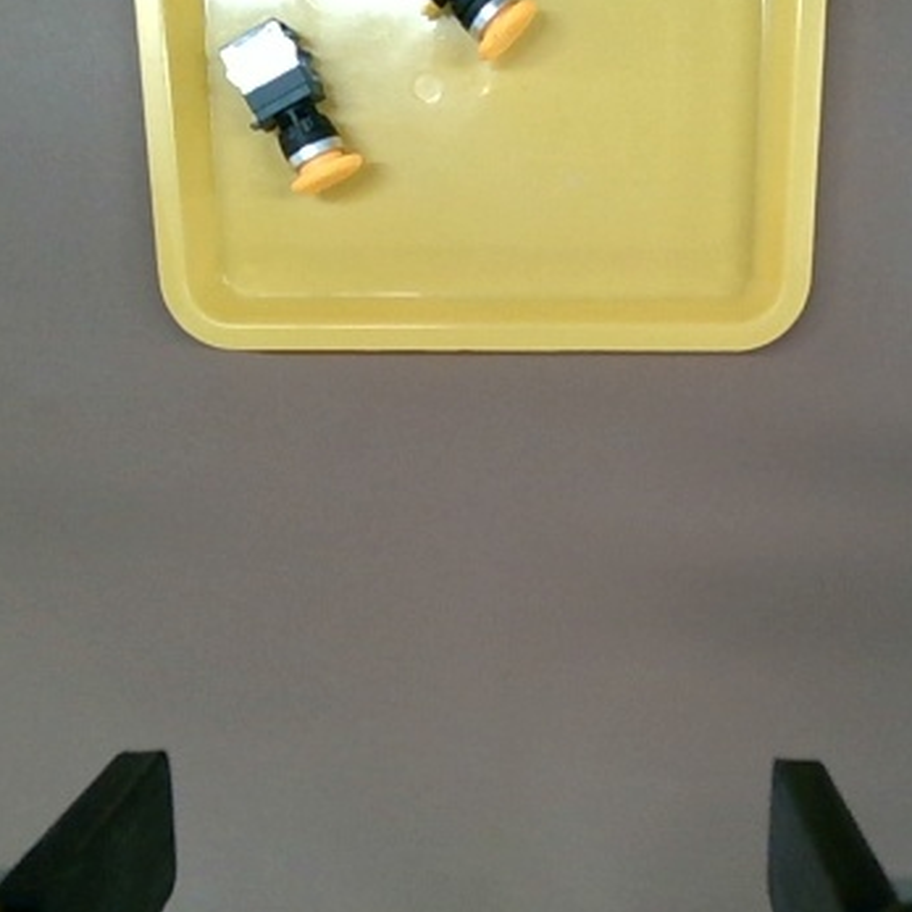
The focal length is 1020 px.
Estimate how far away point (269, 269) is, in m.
0.551
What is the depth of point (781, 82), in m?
0.510
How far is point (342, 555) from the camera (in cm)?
58.6
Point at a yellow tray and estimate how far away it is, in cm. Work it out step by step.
Position in the image: (603, 190)
Endpoints: (143, 65), (821, 65)
Size in pixels = 821 - 143 = 678 px
Physical size ≈ 33.6 cm
Depth = focal length × physical size / size in pixels = 1020 × 33.6 / 678 = 50.5 cm
